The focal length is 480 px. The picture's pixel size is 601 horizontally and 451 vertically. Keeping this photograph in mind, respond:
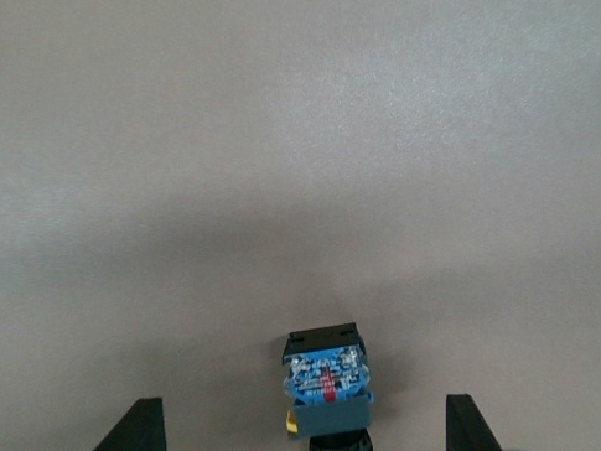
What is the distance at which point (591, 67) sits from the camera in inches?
7.88

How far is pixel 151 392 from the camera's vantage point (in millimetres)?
237

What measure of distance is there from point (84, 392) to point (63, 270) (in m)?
0.061

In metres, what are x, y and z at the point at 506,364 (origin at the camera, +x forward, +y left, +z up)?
(0.222, -0.099, -0.067)

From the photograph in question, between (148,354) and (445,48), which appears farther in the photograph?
(148,354)

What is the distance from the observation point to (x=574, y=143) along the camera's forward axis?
0.205 metres

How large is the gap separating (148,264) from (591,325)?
21.1cm

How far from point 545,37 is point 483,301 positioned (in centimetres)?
12.1

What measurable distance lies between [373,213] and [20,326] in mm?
175

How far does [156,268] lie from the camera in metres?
0.227

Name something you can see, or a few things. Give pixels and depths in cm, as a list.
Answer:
- button (331,421): 19.8 cm

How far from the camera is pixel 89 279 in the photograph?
23.0cm

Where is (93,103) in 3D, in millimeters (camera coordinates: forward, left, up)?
(218, 91, 54)

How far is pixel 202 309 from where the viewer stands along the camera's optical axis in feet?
0.750

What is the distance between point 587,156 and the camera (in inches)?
8.10

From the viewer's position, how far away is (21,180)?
8.89 inches

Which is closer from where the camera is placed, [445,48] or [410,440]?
[445,48]

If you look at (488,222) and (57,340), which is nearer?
(488,222)
